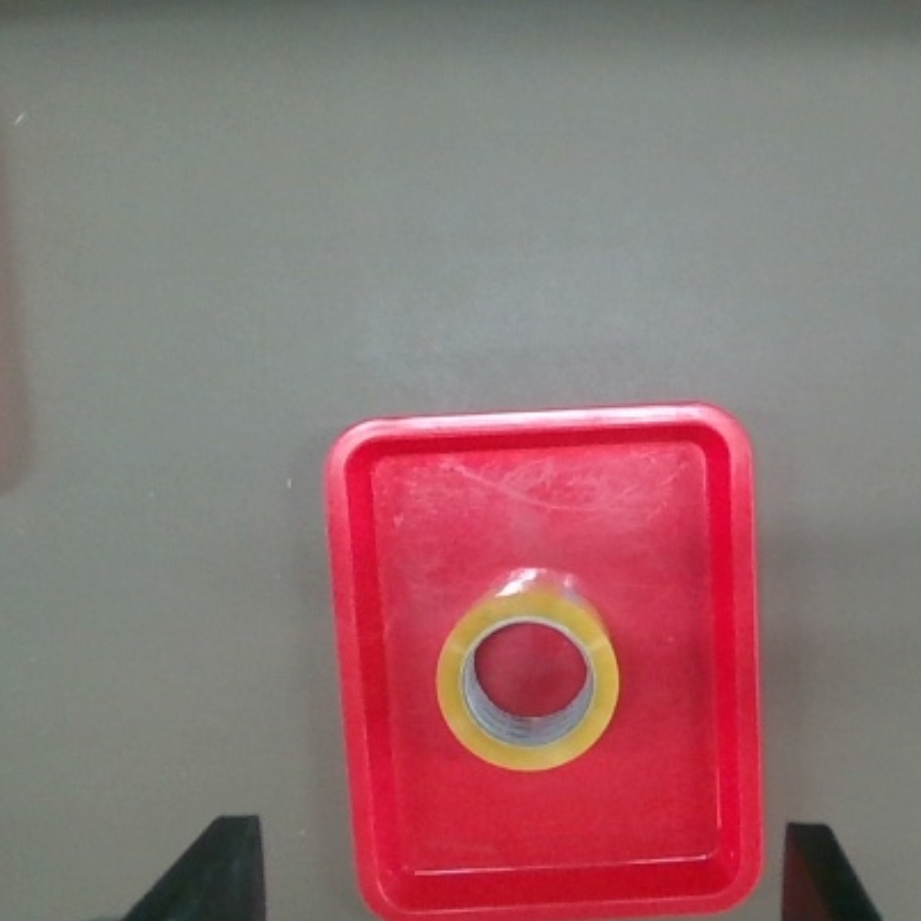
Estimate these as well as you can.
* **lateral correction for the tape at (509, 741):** left
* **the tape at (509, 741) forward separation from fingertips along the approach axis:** 371 millimeters
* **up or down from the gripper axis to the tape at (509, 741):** down
